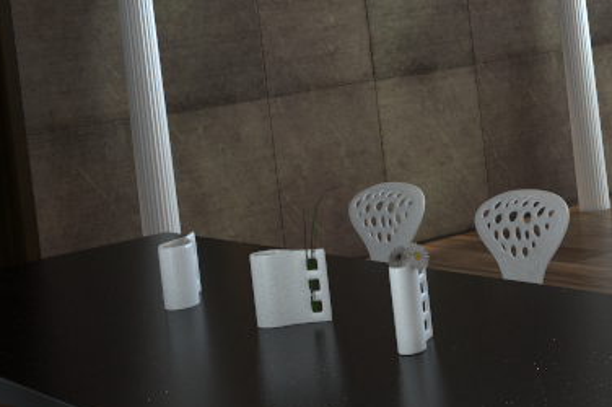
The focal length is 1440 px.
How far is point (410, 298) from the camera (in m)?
3.091
